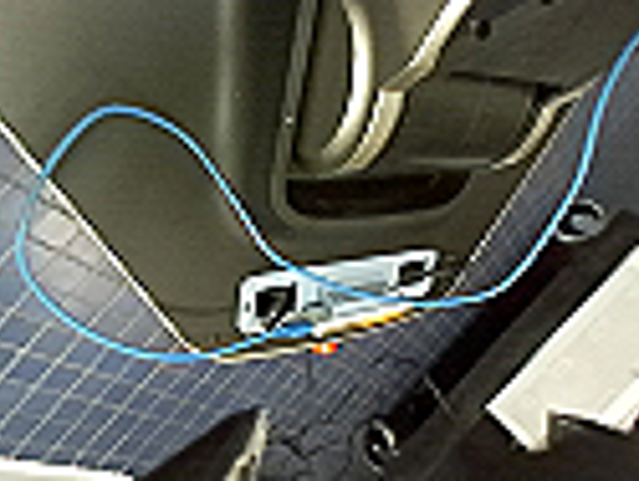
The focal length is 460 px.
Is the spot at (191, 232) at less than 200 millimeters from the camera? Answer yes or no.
no
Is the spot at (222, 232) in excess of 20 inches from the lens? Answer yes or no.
no
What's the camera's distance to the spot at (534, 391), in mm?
1072 millimeters
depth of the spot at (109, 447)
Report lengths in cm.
82.7 centimeters
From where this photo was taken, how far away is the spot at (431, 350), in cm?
129.5 centimeters
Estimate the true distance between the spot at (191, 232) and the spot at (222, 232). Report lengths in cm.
2.3 centimeters
